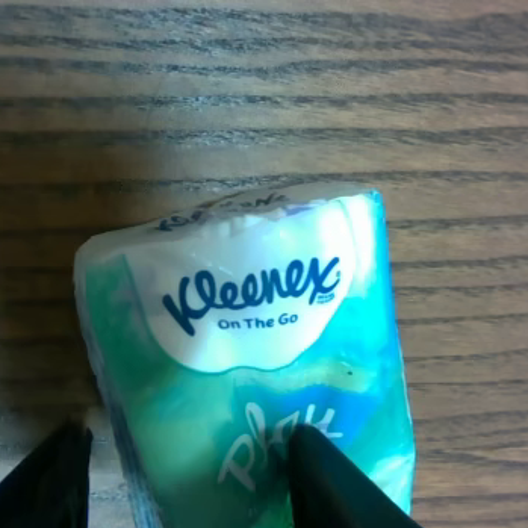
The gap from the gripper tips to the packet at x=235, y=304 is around 3.6 cm.
